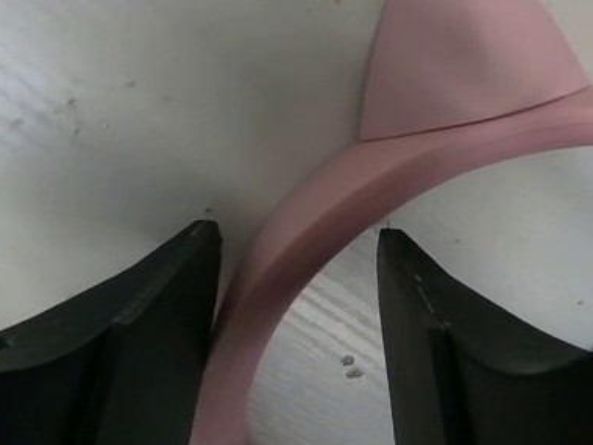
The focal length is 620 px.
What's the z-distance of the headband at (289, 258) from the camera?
13.7cm.

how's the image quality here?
Dim and a bit soft.

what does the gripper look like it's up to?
It looks to be lining up to grasp the curved pink band between its fingers.

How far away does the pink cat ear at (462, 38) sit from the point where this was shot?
12.7cm.

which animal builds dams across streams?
Beavers build dams across streams.

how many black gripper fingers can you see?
There are two black gripper fingers in view.

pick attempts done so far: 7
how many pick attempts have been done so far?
7 pick attempts have been done so far.

